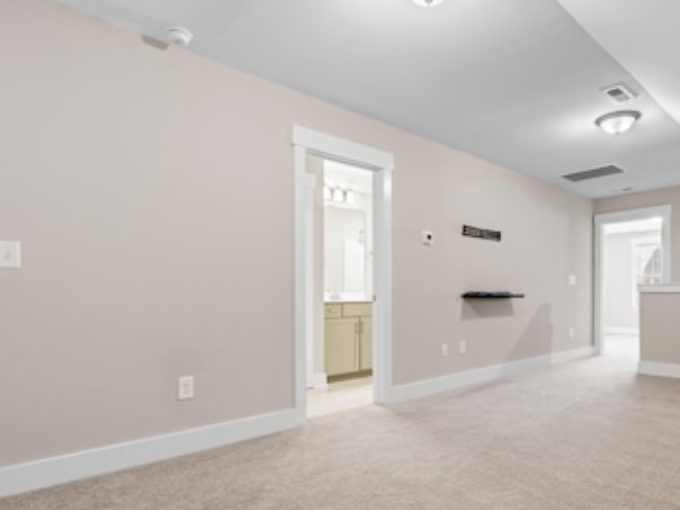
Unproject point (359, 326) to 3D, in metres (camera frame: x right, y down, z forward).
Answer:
(0.25, 0.80, 5.23)

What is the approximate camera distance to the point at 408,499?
203 centimetres

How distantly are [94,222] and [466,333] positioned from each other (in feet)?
11.0

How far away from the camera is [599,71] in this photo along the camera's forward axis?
2.93 meters

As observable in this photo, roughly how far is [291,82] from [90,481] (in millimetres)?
2582

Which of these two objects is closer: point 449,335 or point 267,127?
point 267,127

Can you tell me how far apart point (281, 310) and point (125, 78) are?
158cm

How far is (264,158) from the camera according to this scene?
128 inches

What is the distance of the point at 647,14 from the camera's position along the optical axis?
2116mm

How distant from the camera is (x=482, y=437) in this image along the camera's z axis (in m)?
2.88

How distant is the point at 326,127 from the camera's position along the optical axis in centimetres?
362

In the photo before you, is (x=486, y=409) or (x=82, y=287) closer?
(x=82, y=287)

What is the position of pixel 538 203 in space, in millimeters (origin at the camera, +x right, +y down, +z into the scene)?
(2464, -611, 5729)

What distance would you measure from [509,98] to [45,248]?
2989mm

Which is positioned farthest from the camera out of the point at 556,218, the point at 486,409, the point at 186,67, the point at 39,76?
the point at 556,218

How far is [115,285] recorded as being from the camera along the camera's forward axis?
8.67ft

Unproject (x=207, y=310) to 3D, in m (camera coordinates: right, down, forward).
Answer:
(-0.77, 0.35, 2.94)

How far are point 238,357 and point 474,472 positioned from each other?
1.56 metres

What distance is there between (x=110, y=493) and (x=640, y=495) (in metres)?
2.41

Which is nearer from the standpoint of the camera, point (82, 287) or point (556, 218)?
point (82, 287)

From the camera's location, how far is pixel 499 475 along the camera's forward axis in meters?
2.24

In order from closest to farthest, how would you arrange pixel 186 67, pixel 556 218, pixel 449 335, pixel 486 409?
pixel 186 67 < pixel 486 409 < pixel 449 335 < pixel 556 218

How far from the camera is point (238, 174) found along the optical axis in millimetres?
3127
